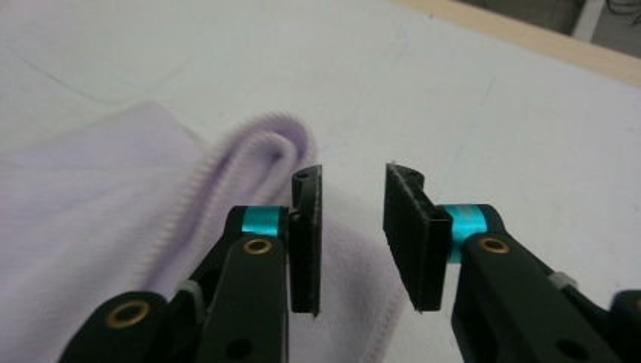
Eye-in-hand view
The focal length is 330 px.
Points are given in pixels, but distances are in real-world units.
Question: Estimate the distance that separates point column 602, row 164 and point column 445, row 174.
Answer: about 0.101 m

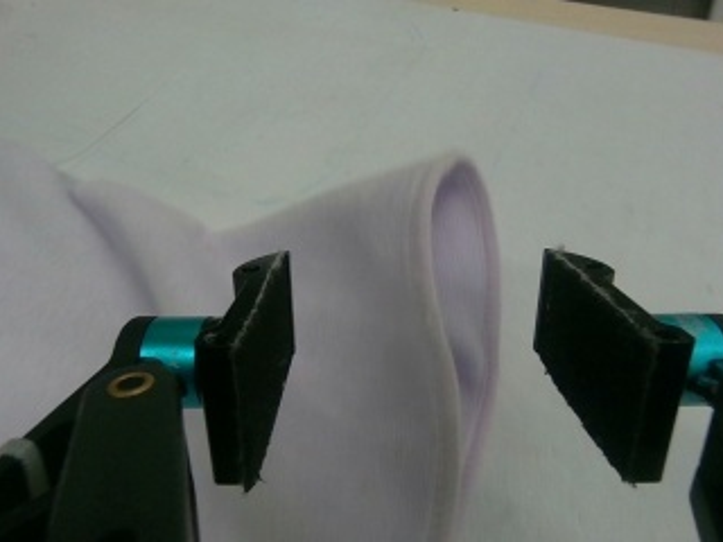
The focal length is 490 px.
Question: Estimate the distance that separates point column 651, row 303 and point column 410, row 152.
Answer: about 0.126 m

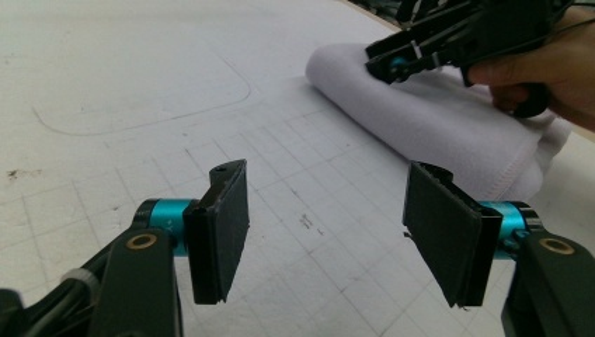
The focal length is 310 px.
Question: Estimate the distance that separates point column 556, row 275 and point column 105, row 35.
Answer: about 0.326 m

